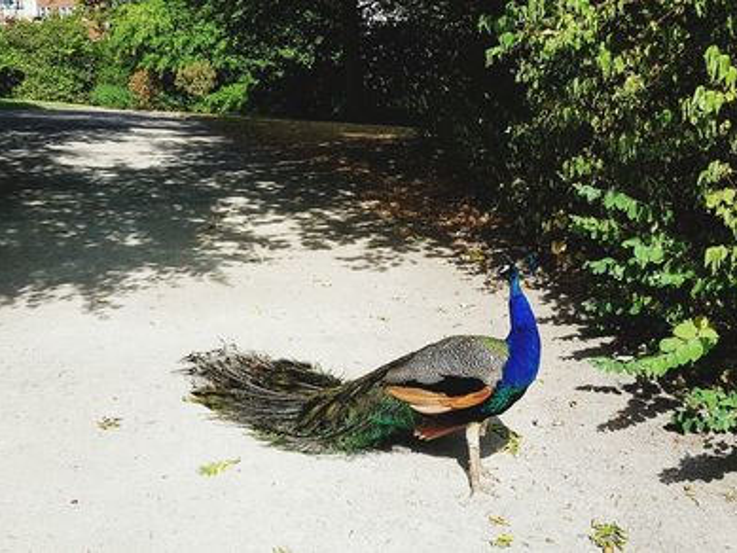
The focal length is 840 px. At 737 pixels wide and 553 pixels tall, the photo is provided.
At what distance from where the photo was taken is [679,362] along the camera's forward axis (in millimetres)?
5371

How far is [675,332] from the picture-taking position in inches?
222

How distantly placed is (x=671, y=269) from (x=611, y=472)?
5.23 feet

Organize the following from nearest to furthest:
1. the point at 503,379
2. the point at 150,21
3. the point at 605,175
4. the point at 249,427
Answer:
the point at 503,379 < the point at 249,427 < the point at 605,175 < the point at 150,21

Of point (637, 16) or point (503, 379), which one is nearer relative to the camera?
point (503, 379)

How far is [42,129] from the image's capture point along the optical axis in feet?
59.8

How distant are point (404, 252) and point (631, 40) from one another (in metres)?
4.36

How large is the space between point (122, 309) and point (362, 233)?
12.3 ft

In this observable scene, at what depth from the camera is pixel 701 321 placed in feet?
19.3

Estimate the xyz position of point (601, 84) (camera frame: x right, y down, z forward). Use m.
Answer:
(2.01, -1.66, 7.13)

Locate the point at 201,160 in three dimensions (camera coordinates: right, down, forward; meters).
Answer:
(-3.01, -2.12, 15.65)

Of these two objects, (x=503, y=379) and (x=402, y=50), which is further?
(x=402, y=50)

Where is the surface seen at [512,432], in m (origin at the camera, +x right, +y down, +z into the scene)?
(1.02, 1.11, 5.92)

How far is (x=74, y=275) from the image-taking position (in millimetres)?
9122

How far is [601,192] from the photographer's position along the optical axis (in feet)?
22.8

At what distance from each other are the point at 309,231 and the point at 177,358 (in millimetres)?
4340

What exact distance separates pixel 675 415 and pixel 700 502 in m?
0.68

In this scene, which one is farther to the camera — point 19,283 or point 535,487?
point 19,283

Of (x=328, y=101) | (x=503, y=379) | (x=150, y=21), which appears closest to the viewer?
(x=503, y=379)

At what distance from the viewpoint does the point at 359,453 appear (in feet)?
17.9

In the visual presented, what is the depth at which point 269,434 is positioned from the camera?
218 inches

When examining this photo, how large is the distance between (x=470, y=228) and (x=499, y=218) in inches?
18.6

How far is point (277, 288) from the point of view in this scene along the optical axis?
891 centimetres
